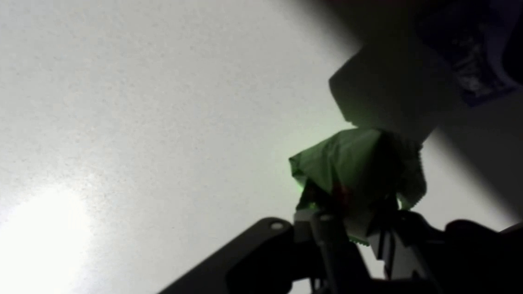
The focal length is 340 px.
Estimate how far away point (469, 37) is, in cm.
13.5
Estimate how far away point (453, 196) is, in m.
0.241
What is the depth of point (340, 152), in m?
0.140
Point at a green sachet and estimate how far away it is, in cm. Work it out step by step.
Position in the image: (361, 165)
Endpoints: (329, 198), (407, 139)
Size in the image = √((407 - 329)² + (198 - 139)²) = 98 px
Actual size ≈ 4.0 cm
Distance from the camera = focal length × actual size / size in the image = 340 × 4.0 / 98 = 13.9 cm
